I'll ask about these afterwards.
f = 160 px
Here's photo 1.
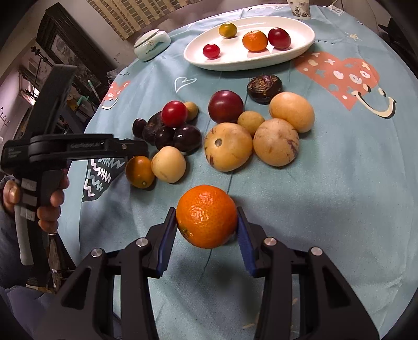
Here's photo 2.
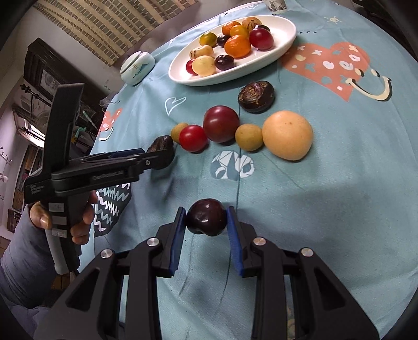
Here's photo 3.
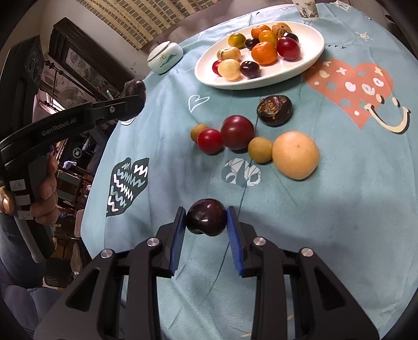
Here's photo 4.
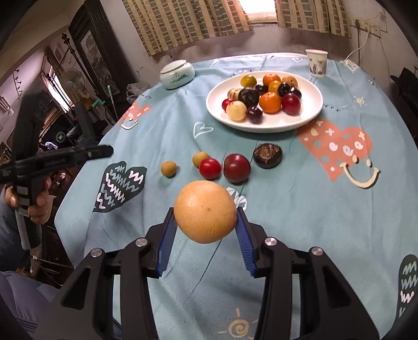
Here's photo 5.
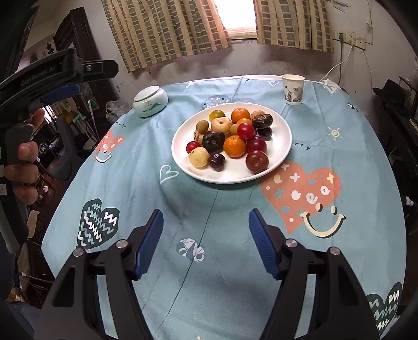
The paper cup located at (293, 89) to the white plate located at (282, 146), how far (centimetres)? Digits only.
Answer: 21.0
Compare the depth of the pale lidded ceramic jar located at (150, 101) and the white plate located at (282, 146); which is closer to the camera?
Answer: white plate
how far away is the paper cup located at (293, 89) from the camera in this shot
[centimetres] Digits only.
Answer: 35.6
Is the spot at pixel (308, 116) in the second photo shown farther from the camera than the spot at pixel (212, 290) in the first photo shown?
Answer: yes
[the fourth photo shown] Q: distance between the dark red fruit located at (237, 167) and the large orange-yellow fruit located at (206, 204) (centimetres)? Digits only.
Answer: 11.9
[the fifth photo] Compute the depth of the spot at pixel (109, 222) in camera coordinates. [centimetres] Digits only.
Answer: 28.5
